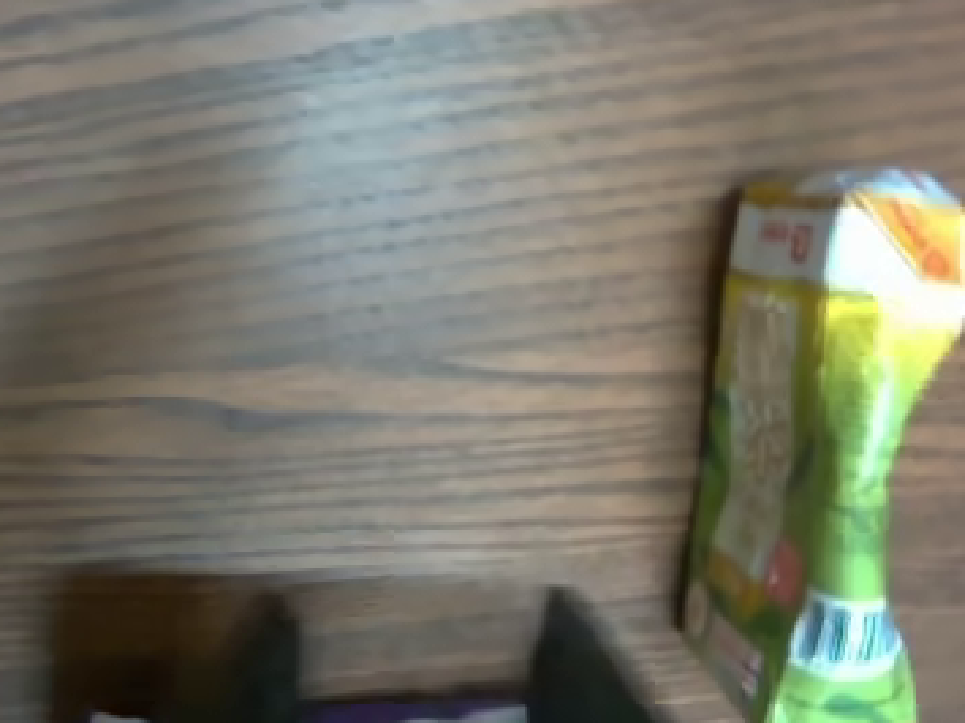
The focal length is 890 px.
How do I reposition the tool tip sideways and up or down so it's aimed at the packet at 863,251 (centimeters)?
right by 9.8 and up by 0.5
What is the remaining forward travel for the fingers to reach the packet at 863,251 (centimeters)?
10.2
